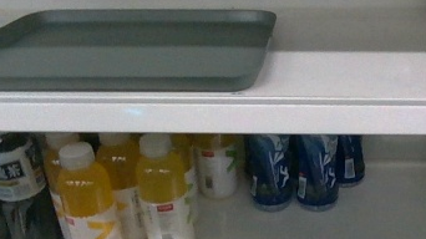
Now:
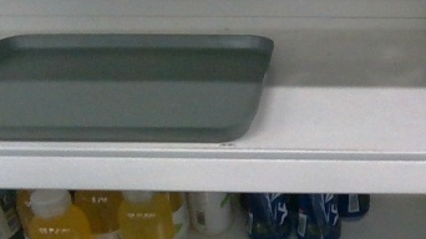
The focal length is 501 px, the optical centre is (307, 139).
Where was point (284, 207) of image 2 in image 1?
[286, 170]
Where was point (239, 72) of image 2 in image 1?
[246, 40]
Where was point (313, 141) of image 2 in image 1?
[311, 91]
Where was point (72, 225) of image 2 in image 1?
[95, 179]
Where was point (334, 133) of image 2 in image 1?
[330, 86]
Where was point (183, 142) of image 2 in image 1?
[199, 91]
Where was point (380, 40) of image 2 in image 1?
[373, 16]
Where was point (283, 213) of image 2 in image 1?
[285, 176]
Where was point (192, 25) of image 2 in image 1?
[201, 4]
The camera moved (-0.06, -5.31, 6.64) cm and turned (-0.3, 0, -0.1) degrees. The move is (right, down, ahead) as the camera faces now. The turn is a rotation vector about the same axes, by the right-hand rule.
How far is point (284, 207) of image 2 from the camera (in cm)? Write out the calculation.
In image 1: (286, 170)
Lens distortion: small
Without the rotation = (286, 170) rotated by (0.3, 0, 0.1) degrees = (286, 167)
Disparity in y = 167 - 207 = -40 px
Pixels from centre = 167 - 139 = 28 px
Depth = (focal length * move down - pixels from centre * move ahead) / disparity = (501 * (-5.31) - 28 * 6.64) / (-40) = (-2660.31 - 185.92) / (-40) = -2846.23 / (-40) = 71.2 cm
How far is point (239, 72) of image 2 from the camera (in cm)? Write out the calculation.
In image 1: (246, 40)
Lens distortion: small
Without the rotation = (246, 40) rotated by (0.3, 0, 0.1) degrees = (246, 37)
Disparity in y = 37 - 72 = -35 px
Pixels from centre = 37 - 139 = -102 px
Depth = (focal length * move down - pixels from centre * move ahead) / disparity = (501 * (-5.31) - (-102) * 6.64) / (-35) = (-2660.31 - (-677.28)) / (-35) = -1983.03 / (-35) = 56.7 cm
